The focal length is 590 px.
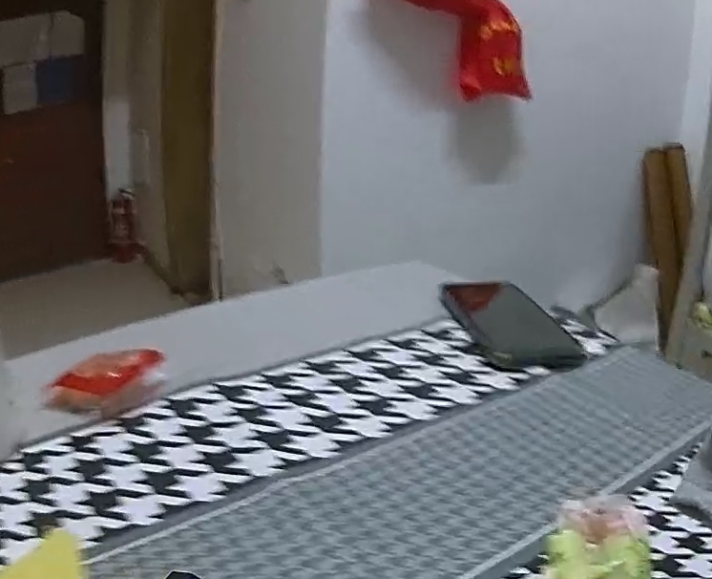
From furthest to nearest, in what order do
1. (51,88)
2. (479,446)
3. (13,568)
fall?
(51,88), (479,446), (13,568)

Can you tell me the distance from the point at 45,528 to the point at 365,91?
50.99 inches

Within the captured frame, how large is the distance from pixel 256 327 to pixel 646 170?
203.5cm

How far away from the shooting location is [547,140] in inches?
68.83

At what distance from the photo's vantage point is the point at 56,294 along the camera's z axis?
303.9 cm

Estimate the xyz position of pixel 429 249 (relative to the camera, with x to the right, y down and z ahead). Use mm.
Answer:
(201, -112, 1637)

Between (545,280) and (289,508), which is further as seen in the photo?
(545,280)

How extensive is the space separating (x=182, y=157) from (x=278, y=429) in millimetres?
2584

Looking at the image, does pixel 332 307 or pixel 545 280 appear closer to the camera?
pixel 332 307

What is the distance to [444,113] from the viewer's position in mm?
1528

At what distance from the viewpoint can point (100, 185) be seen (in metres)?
3.53

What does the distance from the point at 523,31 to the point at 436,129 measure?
0.43m

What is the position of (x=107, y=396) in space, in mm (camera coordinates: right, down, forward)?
(-167, 63, 362)

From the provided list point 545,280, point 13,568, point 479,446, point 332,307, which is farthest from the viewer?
point 545,280

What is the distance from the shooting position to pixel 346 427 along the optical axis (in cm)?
34.7

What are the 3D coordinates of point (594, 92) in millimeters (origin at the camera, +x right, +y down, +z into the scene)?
(762, -696, 1797)

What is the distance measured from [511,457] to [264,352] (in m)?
0.21

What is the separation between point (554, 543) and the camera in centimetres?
21.5

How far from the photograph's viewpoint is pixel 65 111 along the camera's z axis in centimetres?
326.6

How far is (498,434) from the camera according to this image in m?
0.34

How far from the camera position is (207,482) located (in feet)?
0.98

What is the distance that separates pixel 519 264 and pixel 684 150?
98.7cm

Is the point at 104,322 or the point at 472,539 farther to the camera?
the point at 104,322
